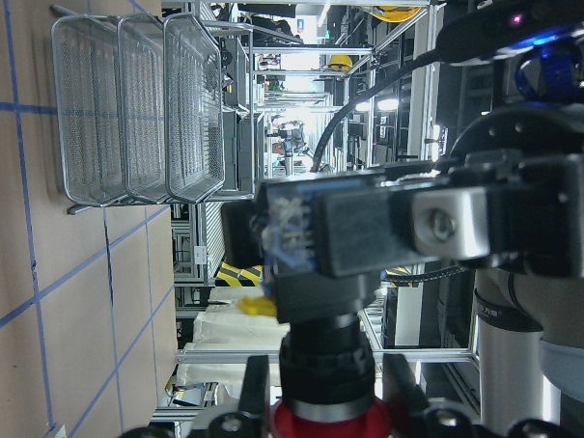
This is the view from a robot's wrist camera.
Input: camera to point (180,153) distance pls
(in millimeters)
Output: 690
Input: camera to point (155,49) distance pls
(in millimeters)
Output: 748
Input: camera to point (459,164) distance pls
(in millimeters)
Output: 190
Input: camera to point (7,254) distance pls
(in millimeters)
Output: 510
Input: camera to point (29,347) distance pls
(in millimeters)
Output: 558
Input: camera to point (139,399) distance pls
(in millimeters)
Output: 1005
